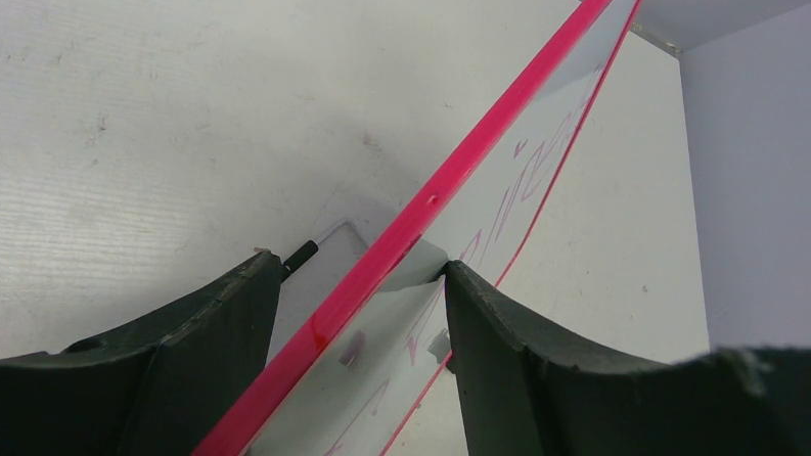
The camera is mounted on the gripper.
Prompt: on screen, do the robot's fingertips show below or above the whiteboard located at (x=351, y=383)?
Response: above

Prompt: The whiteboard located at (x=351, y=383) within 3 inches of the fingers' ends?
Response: yes

